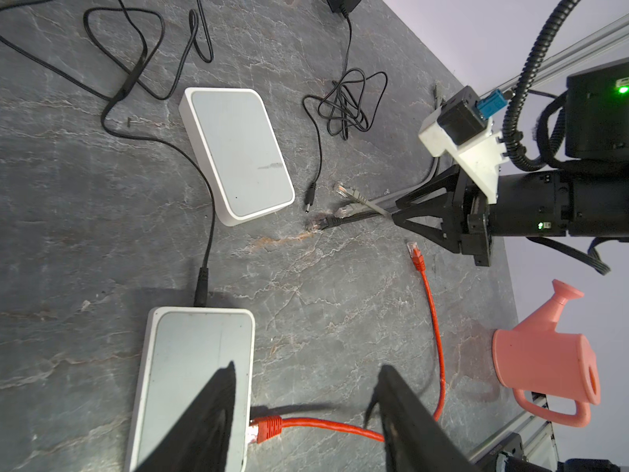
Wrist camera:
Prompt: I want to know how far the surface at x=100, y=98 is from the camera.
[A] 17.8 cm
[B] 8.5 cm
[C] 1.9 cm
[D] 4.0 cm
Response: A

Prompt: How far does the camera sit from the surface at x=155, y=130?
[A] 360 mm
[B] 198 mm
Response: B

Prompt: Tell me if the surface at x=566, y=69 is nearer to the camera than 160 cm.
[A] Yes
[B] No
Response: A

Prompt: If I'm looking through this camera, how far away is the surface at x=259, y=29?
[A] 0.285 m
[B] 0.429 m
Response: A

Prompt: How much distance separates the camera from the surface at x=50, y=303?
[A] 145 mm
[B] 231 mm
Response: A

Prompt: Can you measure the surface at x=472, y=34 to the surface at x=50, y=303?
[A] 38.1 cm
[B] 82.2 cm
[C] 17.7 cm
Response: B

